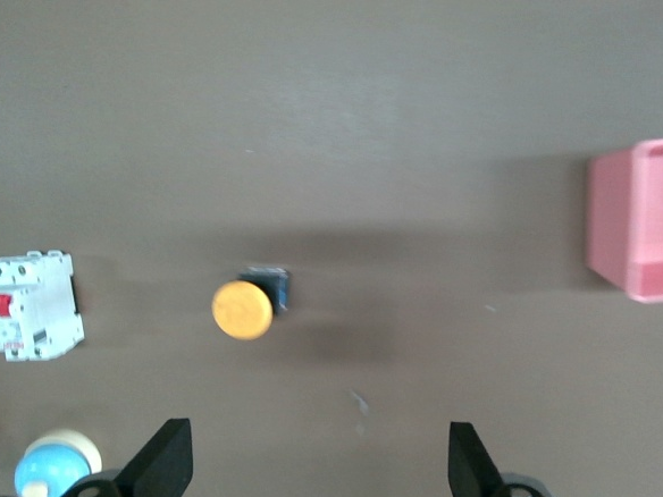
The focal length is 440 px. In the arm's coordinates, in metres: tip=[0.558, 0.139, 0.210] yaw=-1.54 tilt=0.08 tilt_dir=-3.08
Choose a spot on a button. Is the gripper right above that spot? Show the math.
Button: at (242, 308)
Going straight down, the gripper lands at: (337, 295)
Error right in the image ~ -0.062 m
Error up in the image ~ 0.013 m (measured parallel to the ground, though from here the point appears below the landing spot)
Image right, in the arm's axes = (cos(yaw), sin(yaw)) = (cos(-1.54), sin(-1.54)) = (0.031, -1.000)
Image up, in the arm's axes = (-sin(yaw), cos(yaw)) = (1.000, 0.031)
Move = error right * image right + error up * image up = -0.062 * (0.031, -1.000) + 0.013 * (1.000, 0.031) = (0.011, 0.062) m
Target = tip + move = (0.558, 0.139) + (0.011, 0.062) = (0.569, 0.201) m
Distance to move = sqrt(0.011**2 + 0.062**2) = 0.063 m
Lined up (within 0.02 m)? 0.063 >= 0.02, so no
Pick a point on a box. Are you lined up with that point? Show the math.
Box: at (656, 221)
Going straight down, the gripper lands at: (337, 295)
Error right in the image ~ 0.270 m
Error up in the image ~ 0.060 m
Image right, in the arm's axes = (cos(yaw), sin(yaw)) = (cos(-1.54), sin(-1.54)) = (0.031, -1.000)
Image up, in the arm's axes = (-sin(yaw), cos(yaw)) = (1.000, 0.031)
Move = error right * image right + error up * image up = 0.270 * (0.031, -1.000) + 0.060 * (1.000, 0.031) = (0.068, -0.268) m
Target = tip + move = (0.558, 0.139) + (0.068, -0.268) = (0.626, -0.129) m
Distance to move = sqrt(0.068**2 + (-0.268)**2) = 0.276 m
Lined up (within 0.02 m)? 0.276 >= 0.02, so no
